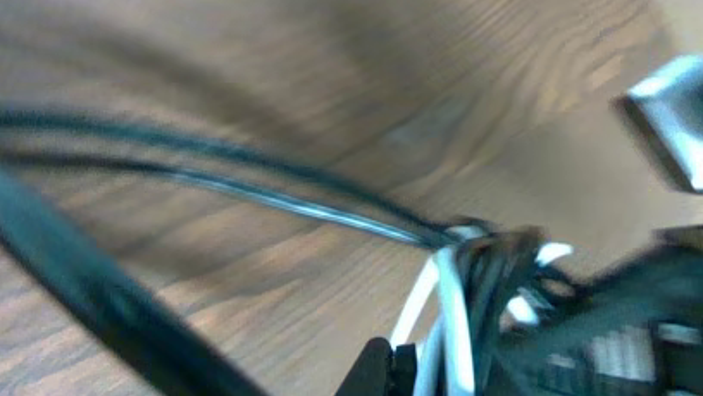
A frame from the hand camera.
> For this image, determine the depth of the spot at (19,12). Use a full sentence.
The spot at (19,12) sits 257 mm from the camera.
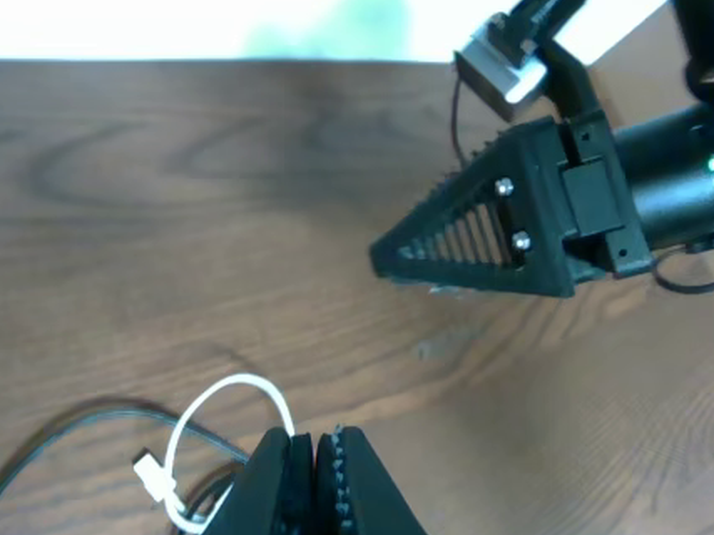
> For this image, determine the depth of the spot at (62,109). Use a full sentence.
The spot at (62,109) sits 391 mm from the camera.
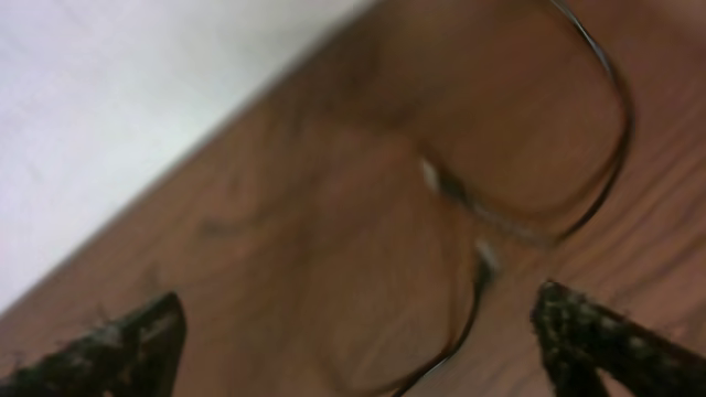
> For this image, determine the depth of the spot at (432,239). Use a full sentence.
The spot at (432,239) sits 265 mm from the camera.
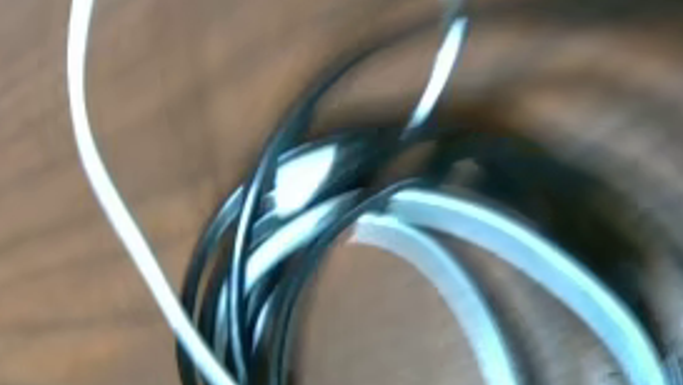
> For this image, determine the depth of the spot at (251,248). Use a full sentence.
The spot at (251,248) sits 206 mm from the camera.
